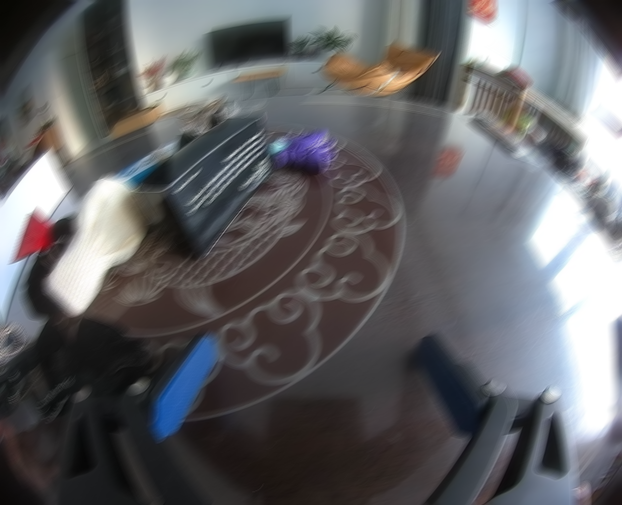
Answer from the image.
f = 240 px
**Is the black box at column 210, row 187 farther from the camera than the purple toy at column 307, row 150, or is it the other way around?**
the purple toy

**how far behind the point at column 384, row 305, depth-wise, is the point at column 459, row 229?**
3.6 centimeters

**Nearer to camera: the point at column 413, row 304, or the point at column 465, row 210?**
the point at column 413, row 304

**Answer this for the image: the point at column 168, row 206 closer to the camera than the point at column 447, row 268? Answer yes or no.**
yes

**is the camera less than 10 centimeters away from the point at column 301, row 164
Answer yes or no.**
no

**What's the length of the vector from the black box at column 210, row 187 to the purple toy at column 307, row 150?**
10.0 centimeters

